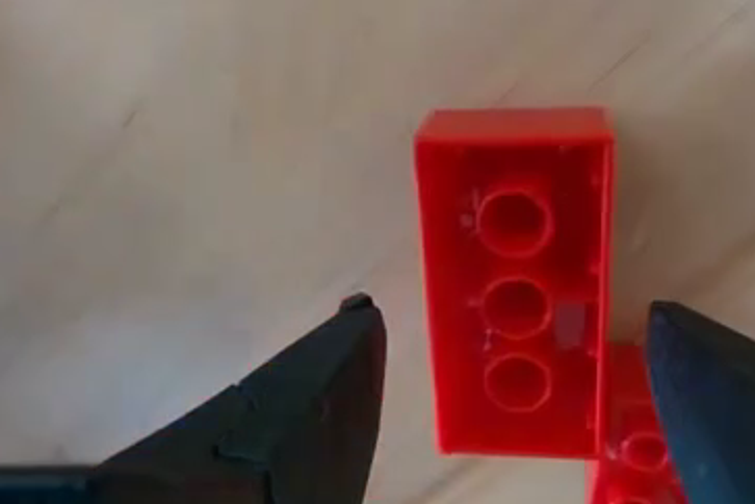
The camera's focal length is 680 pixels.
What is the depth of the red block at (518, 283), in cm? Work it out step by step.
Real size ≈ 3.3 cm
Opposite edges: (425, 283), (606, 283)
Size in pixels = 606 - 425 = 181 px
Depth = focal length × real size / size in pixels = 680 × 3.3 / 181 = 12.4 cm
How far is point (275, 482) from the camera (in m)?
0.060
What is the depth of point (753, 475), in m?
0.075
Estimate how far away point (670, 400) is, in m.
0.096
